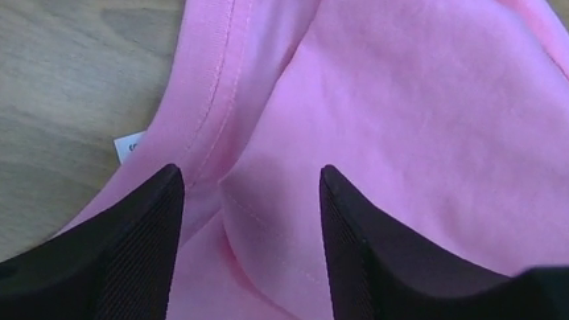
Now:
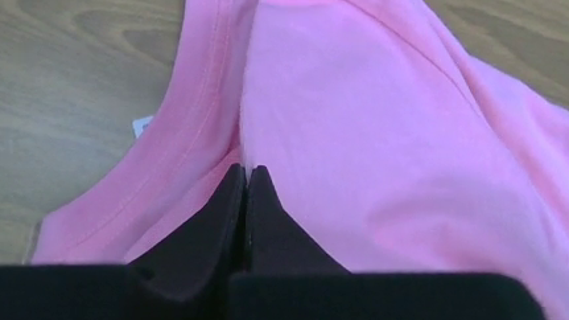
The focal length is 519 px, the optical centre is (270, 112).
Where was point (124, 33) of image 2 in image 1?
[103, 14]
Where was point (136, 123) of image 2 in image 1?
[120, 142]
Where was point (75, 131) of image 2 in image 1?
[35, 153]
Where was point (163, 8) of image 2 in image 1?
out of view
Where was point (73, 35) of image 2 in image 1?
[29, 16]
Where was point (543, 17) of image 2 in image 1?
out of view
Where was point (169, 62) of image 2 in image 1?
[166, 55]
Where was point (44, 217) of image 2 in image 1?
out of view
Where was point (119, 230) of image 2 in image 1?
hidden
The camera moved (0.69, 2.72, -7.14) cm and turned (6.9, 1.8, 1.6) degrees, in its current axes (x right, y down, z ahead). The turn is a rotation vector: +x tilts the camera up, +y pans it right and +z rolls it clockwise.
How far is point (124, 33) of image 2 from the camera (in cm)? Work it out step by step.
In image 1: (103, 14)
Lens distortion: small
With the camera's turn undone = (103, 14) rotated by (-6.9, -1.8, -1.6) degrees = (86, 82)
Disparity in y = 82 - 33 = 49 px
Pixels from centre = 82 - 112 = -30 px
Depth = (focal length * move down - pixels from centre * move ahead) / disparity = (519 * 2.72 - (-30) * (-7.14)) / 49 = (1411.68 - 214.2) / 49 = 1197.48 / 49 = 24.4 cm
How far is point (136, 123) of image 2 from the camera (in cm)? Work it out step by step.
In image 1: (120, 142)
Lens distortion: small
With the camera's turn undone = (120, 142) rotated by (-6.9, -1.8, -1.6) degrees = (102, 211)
Disparity in y = 211 - 123 = 88 px
Pixels from centre = 211 - 112 = 99 px
Depth = (focal length * move down - pixels from centre * move ahead) / disparity = (519 * 2.72 - 99 * (-7.14)) / 88 = (1411.68 - (-706.86)) / 88 = 2118.54 / 88 = 24.1 cm
